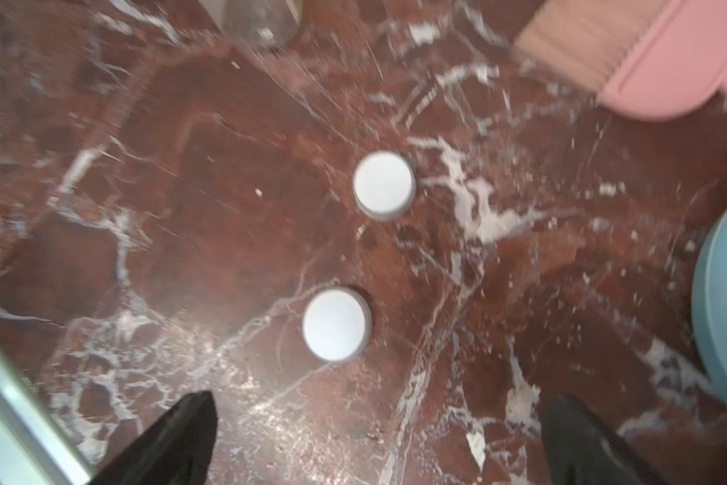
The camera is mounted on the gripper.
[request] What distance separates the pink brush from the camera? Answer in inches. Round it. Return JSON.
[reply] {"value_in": 10}
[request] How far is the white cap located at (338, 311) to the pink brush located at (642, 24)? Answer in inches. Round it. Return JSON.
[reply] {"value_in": 10}
